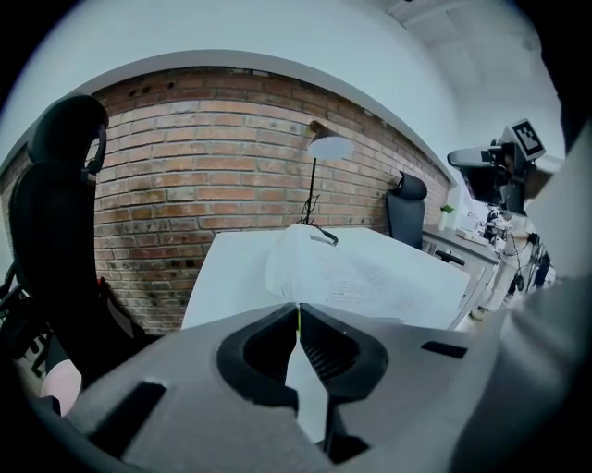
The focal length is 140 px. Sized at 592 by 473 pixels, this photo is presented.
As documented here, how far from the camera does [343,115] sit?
57.3 centimetres

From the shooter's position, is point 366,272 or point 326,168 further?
point 326,168

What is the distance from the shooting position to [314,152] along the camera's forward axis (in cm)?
42.8

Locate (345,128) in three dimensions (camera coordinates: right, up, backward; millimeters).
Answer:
(261, 563, -602)

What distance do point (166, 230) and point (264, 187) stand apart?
0.458 metres

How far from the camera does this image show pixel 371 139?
2.228 ft

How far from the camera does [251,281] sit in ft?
0.924

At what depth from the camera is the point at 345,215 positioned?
30.62 inches

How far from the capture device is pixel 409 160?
862mm

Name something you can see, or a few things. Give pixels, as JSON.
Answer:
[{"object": "book", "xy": [362, 278]}]

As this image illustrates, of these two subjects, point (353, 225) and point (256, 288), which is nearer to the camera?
point (256, 288)

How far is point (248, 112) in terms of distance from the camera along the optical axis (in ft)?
1.424

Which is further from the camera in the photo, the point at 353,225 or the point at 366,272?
the point at 353,225

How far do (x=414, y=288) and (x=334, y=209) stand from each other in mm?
545

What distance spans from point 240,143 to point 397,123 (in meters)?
0.906

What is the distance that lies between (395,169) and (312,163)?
0.695m

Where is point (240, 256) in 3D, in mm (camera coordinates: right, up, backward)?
(-155, -57, -380)

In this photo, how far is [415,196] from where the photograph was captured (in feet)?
2.631
